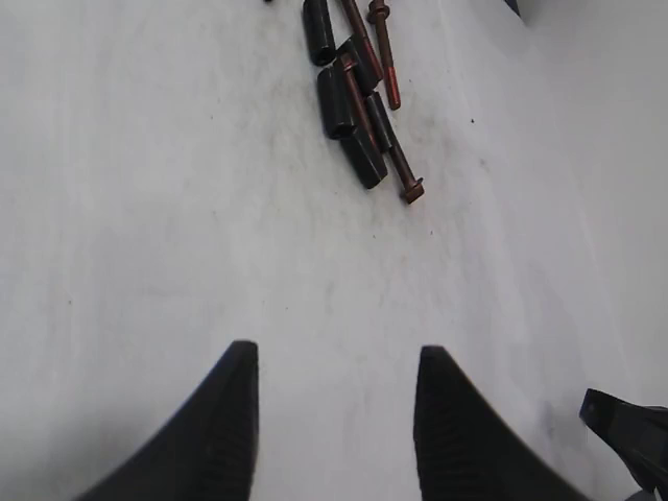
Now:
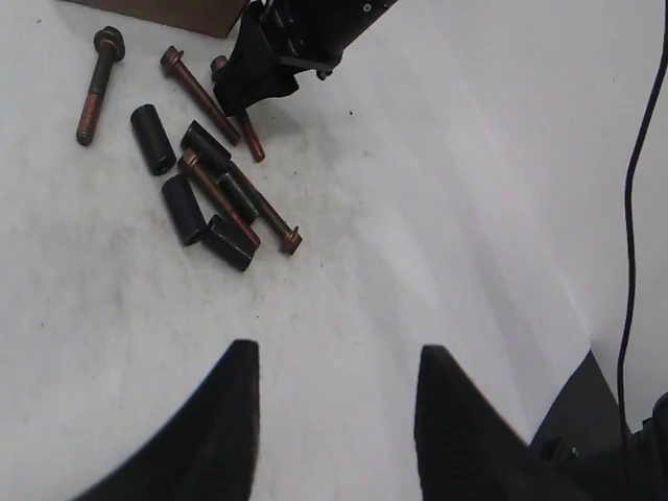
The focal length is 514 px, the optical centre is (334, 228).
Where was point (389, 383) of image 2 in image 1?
[474, 365]
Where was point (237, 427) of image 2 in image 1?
on the gripper
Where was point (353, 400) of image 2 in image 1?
hidden
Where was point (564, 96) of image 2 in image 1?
out of view
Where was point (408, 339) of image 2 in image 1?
[497, 335]
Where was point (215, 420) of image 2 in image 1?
on the gripper
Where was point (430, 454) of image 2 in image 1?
on the gripper
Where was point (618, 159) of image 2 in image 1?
out of view
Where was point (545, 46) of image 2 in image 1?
out of view
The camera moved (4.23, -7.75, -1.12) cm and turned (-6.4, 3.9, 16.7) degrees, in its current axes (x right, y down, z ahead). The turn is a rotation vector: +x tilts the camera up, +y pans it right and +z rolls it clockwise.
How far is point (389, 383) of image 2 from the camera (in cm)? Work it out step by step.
In image 1: (474, 365)
Lens distortion: small
With the camera's turn undone = (474, 365) rotated by (6.4, -3.9, -16.7) degrees = (459, 265)
Disparity in y = 265 - 383 = -118 px
Pixels from centre = 265 - 228 = 37 px
Depth = (focal length * move down - pixels from centre * move ahead) / disparity = (514 * (-7.75) - 37 * (-1.12)) / (-118) = (-3983.5 - (-41.44)) / (-118) = -3942.06 / (-118) = 33.4 cm
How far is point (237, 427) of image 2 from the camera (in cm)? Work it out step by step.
In image 1: it moves with the camera, so can't triangulate
Depth by eye ~ 9.5 cm
